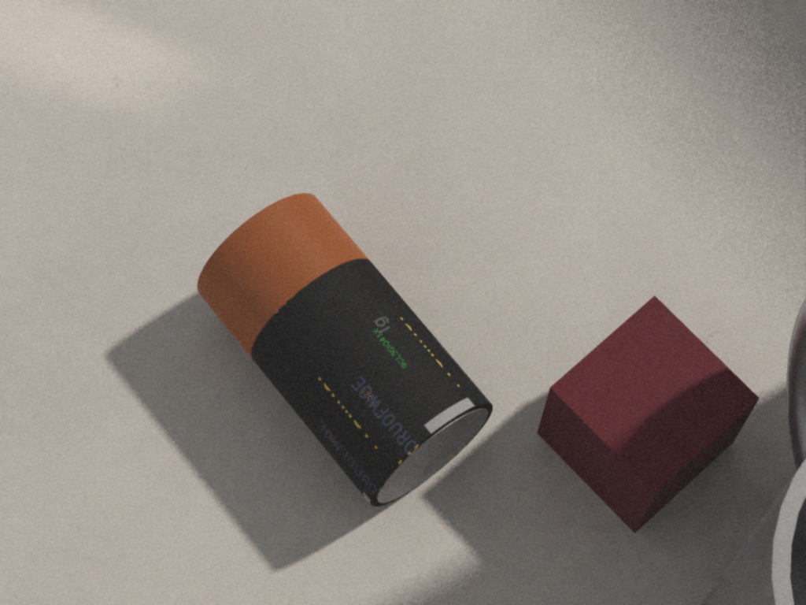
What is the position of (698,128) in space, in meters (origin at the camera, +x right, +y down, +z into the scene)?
(0.069, -0.041, 0.465)

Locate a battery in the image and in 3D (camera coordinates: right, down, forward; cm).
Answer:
(342,347), at (-1.2, 0.9, 40.8)

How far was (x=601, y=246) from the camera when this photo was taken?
0.453m

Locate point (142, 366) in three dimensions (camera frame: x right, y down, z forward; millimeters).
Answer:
(-58, 14, 439)

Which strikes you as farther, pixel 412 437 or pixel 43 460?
pixel 43 460

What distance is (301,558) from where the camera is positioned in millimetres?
424

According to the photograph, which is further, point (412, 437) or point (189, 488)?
point (189, 488)

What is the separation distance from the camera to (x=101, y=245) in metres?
0.450

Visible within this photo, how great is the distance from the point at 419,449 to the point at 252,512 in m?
0.046

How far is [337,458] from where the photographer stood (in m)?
0.414

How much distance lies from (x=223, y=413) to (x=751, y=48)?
0.153 meters

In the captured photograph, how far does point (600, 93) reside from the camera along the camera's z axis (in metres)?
0.467

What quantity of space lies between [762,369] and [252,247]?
11.8cm

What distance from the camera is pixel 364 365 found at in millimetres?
406

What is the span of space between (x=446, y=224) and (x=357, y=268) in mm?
43

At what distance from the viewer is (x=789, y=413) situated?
1.344ft

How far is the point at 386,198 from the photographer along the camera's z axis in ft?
1.496
